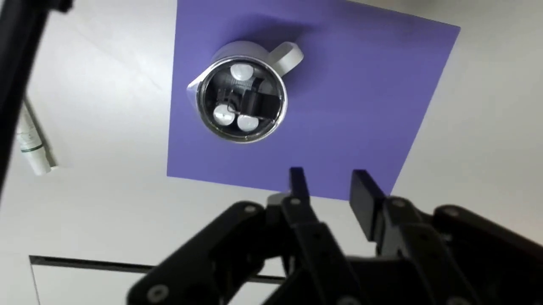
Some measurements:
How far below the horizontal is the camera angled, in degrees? 63
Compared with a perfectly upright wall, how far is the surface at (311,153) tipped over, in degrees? 90
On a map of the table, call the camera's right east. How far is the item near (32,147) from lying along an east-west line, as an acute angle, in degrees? 87
